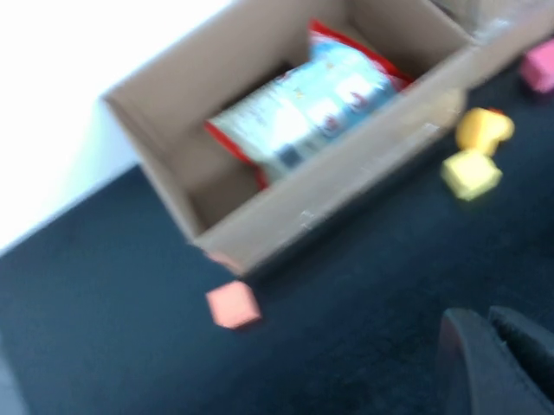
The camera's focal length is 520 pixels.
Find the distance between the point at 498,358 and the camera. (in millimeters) Seen from the camera, the point at 498,358 lies at a depth of 90 millimeters.
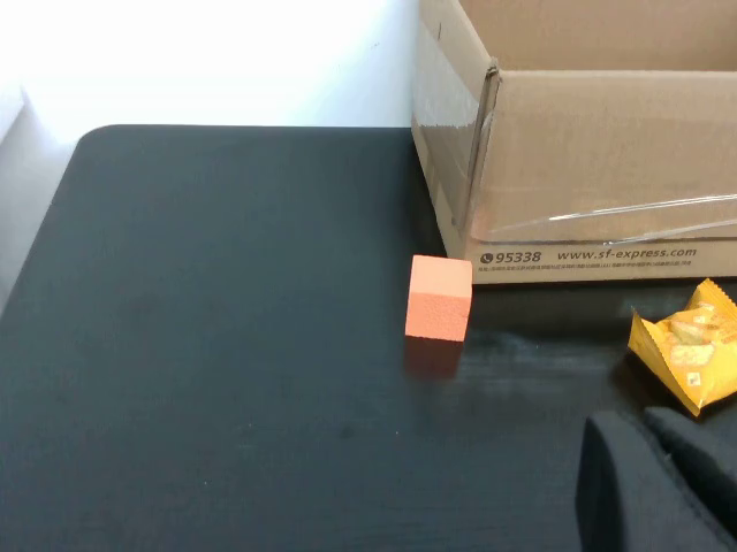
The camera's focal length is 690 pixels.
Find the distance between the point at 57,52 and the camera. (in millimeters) Seen from the camera, the point at 57,52 lies at a depth of 587 millimeters.
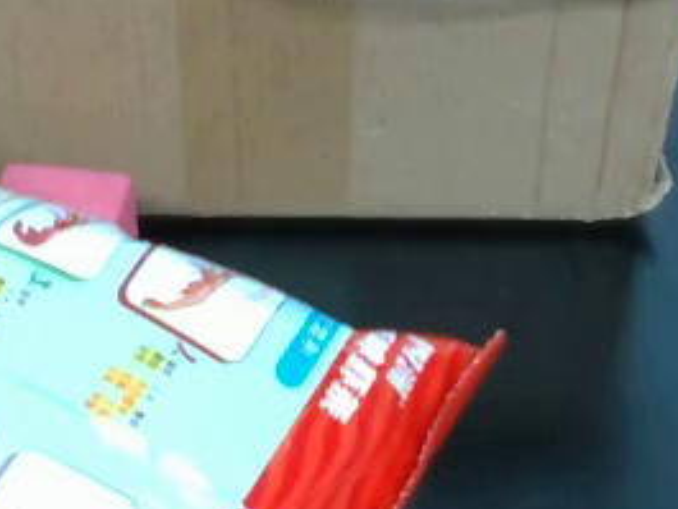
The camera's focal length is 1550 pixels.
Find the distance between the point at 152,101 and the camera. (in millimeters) Seen from the camera, the point at 152,101 lies at a depth of 493 millimeters.
